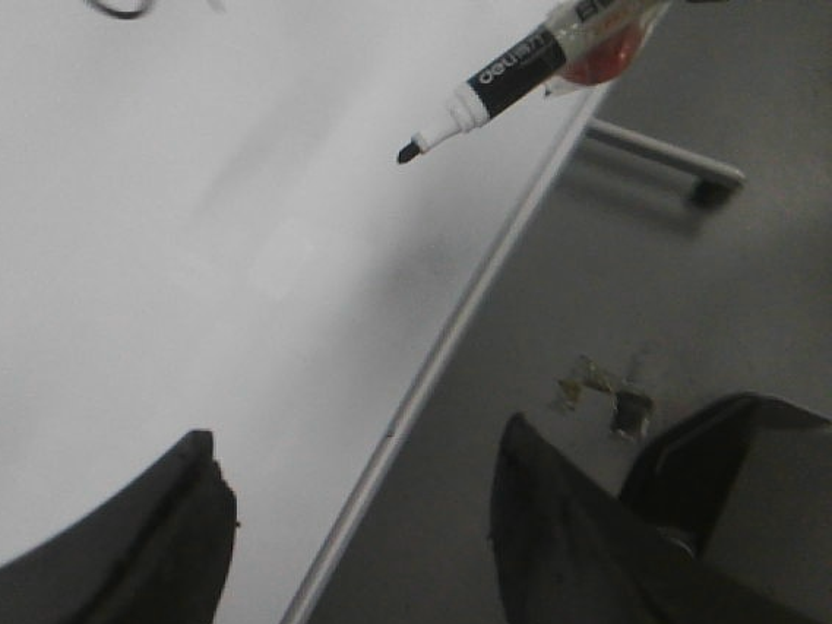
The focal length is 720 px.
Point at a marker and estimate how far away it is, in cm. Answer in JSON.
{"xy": [576, 25], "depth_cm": 22.0}
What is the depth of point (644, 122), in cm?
123.0
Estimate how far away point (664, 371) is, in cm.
109.7
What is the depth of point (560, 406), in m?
1.107
